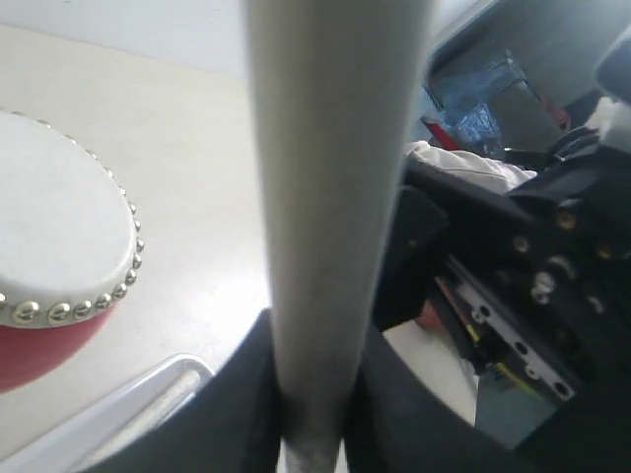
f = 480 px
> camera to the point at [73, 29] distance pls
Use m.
0.515 m
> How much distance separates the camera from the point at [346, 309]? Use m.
0.066 m
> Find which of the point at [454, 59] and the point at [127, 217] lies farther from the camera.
The point at [454, 59]
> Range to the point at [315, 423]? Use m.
0.088 m
